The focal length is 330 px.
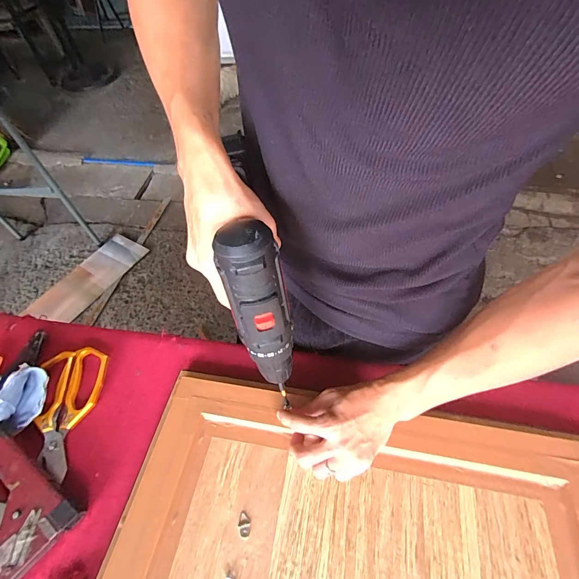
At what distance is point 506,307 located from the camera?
28.0 centimetres

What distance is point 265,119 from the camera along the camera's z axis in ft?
0.777

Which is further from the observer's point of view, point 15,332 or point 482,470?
point 15,332

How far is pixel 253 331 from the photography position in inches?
10.89

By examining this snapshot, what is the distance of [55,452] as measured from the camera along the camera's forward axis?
0.427m

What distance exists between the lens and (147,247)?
1712 mm

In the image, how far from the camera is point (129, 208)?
6.403ft

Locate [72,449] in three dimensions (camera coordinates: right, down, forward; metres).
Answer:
(-0.285, 0.211, 0.435)

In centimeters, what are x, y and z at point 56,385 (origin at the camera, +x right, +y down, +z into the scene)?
(-33.3, 13.7, 47.3)

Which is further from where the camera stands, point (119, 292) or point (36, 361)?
point (119, 292)

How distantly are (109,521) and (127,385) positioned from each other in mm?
165

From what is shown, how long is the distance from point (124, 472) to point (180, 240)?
1.442 m

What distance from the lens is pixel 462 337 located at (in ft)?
1.005

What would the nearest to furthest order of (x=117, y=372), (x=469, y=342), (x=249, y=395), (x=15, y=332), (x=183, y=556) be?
(x=469, y=342) < (x=183, y=556) < (x=249, y=395) < (x=117, y=372) < (x=15, y=332)

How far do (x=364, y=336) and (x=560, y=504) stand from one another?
0.259 metres

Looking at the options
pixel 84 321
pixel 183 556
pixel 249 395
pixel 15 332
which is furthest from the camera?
pixel 84 321

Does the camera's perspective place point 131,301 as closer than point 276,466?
No

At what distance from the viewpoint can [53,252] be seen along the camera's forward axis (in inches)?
68.83

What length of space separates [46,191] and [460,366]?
1781 mm

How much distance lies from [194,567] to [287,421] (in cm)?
16.8

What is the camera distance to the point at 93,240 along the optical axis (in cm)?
176.2

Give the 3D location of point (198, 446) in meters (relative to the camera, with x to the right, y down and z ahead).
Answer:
(-0.111, 0.192, 0.405)

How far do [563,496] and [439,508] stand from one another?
5.07 inches
